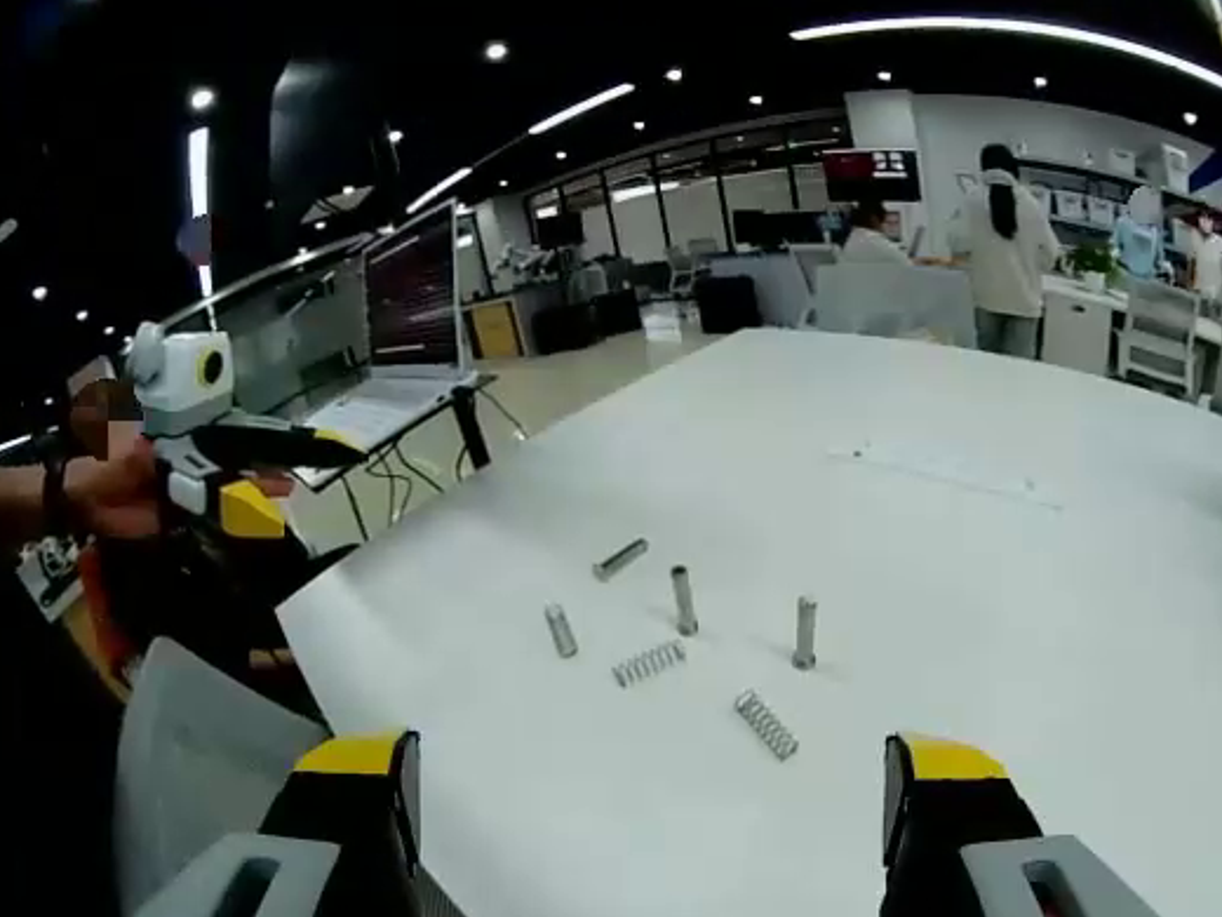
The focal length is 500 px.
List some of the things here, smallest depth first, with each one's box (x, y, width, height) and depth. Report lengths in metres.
metal pin: [792, 597, 26, 73], 0.293 m
metal spring: [733, 689, 66, 73], 0.297 m
metal spring: [613, 640, 73, 47], 0.352 m
metal pin: [670, 564, 28, 73], 0.365 m
metal pin: [545, 604, 33, 54], 0.385 m
laptop: [294, 200, 183, 289], 0.637 m
white chair: [815, 261, 160, 87], 1.155 m
black monitor: [822, 148, 99, 54], 2.435 m
black monitor: [536, 212, 49, 37], 4.917 m
white chair: [667, 247, 40, 52], 5.182 m

